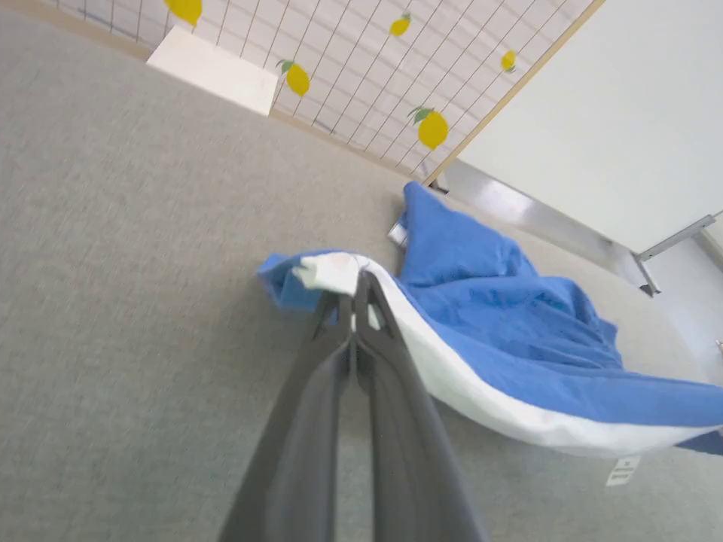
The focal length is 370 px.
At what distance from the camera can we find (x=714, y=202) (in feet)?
4.481

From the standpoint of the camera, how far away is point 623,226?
4.829 feet

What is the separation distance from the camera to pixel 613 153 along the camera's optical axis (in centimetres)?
119.1

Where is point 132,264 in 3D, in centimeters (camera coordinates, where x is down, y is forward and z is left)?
(-0.4, 19.9, 12.8)

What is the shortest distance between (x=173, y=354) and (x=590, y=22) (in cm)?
112.8

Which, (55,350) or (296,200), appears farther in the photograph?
(296,200)

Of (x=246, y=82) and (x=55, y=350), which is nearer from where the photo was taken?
(x=55, y=350)

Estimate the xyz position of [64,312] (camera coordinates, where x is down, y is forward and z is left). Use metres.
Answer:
(0.021, 0.171, 0.145)

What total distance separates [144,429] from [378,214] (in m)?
0.244

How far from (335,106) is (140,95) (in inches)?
24.50

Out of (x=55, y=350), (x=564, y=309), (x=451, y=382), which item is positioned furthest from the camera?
(x=564, y=309)

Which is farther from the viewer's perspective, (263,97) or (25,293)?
(263,97)

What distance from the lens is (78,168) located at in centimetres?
21.2

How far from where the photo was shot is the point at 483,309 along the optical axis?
317 mm

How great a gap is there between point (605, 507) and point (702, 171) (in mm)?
1433

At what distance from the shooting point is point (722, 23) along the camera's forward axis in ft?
2.872

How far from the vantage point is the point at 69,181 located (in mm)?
205

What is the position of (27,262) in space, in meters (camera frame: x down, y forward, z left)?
(-0.004, 0.172, 0.168)

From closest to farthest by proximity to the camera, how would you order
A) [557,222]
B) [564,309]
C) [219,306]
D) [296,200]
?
[219,306]
[296,200]
[564,309]
[557,222]

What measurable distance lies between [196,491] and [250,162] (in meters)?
0.228

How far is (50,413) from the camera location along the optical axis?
0.493 ft

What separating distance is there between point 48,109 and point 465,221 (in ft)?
1.062

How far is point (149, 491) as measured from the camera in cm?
15.6
